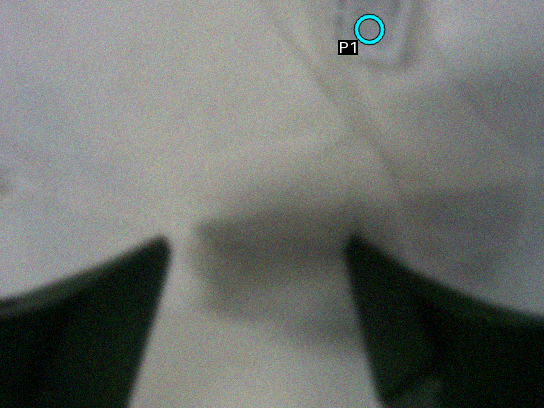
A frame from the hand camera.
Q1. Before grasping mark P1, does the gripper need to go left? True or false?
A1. False.

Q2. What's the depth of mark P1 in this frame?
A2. That's 116 mm.

